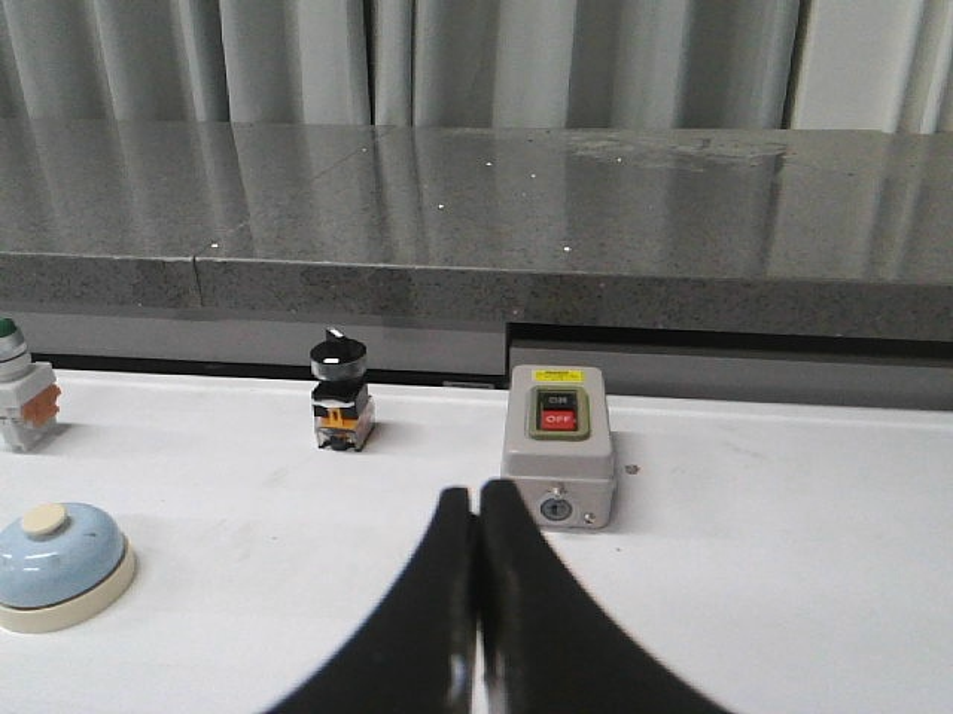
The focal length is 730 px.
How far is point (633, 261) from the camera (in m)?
0.516
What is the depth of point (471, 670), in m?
0.066
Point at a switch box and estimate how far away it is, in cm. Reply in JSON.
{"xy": [557, 446], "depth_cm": 38.2}
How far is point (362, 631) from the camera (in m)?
0.074
